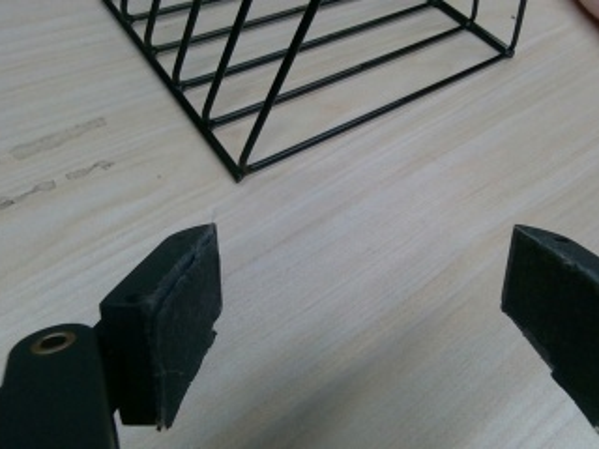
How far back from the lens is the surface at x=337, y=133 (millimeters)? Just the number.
199

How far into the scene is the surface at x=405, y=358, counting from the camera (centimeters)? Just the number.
14.2

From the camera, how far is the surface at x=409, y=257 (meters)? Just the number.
0.164

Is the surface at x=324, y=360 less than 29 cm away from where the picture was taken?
Yep

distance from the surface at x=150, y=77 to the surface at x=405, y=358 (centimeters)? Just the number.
18.1

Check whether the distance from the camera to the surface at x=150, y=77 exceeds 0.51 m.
Nope

